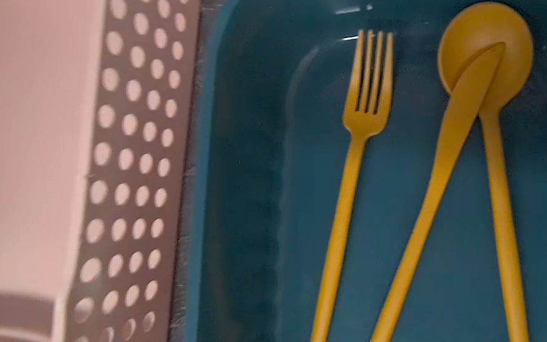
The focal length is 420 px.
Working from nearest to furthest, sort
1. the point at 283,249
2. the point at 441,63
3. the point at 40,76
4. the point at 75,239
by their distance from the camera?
the point at 75,239, the point at 441,63, the point at 283,249, the point at 40,76

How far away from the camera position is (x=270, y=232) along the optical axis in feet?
0.698

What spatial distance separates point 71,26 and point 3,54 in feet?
0.186

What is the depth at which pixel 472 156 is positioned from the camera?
0.189 metres

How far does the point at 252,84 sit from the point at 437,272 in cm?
12.0

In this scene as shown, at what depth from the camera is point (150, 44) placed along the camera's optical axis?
0.682 feet

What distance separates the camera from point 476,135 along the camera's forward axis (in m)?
0.189

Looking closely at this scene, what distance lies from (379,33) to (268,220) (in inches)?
4.04

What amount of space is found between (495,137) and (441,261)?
2.35 inches

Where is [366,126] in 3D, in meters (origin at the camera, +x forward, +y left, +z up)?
(0.207, -0.048, 0.021)

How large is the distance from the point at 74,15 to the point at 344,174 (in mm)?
206

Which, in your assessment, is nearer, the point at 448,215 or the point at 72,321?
the point at 72,321

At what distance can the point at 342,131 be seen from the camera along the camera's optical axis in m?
0.213

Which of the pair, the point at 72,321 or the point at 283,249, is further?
the point at 283,249

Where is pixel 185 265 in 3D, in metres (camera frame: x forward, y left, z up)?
(0.242, 0.048, -0.050)

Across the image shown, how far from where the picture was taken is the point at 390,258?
0.198 metres

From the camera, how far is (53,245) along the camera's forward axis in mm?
275

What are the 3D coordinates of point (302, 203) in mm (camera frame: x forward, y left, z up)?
(216, -17, -16)

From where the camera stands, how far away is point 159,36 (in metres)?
0.218

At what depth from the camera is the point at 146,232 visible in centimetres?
21.4

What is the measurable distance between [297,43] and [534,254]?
0.145 metres

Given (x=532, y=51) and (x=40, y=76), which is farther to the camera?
(x=40, y=76)

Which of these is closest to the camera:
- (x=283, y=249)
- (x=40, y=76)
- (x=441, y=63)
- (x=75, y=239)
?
(x=75, y=239)
